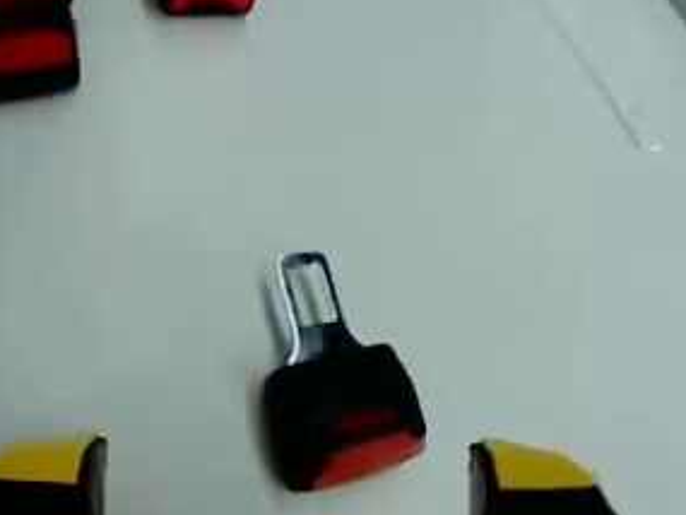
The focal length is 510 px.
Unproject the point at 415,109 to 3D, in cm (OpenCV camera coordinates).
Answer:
(4.4, -8.6, 28.9)

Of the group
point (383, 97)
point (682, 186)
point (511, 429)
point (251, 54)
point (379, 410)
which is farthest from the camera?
point (682, 186)

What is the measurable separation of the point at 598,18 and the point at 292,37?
448 millimetres

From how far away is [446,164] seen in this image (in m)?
0.28

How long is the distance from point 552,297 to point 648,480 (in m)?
0.14

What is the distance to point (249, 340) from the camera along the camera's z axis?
196mm

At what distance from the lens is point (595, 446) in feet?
0.83

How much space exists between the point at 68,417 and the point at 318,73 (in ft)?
0.70

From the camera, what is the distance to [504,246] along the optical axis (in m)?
0.28

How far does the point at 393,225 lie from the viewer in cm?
24.8

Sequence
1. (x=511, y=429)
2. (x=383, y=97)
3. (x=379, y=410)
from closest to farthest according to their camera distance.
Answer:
1. (x=379, y=410)
2. (x=511, y=429)
3. (x=383, y=97)

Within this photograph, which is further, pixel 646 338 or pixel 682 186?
pixel 682 186

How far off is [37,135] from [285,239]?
0.12 m

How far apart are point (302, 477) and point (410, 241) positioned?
126 mm

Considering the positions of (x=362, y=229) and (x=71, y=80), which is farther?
(x=362, y=229)

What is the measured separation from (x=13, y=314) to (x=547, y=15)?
20.00 inches

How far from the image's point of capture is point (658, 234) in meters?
0.36

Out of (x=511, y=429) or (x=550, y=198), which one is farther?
(x=550, y=198)

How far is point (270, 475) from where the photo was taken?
179 mm

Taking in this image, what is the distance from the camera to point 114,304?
17.8cm

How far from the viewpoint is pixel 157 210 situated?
0.20m

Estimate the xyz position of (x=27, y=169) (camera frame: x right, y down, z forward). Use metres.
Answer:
(-0.130, -0.036, 0.181)

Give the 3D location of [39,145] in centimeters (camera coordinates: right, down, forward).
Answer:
(-12.9, -4.7, 18.7)
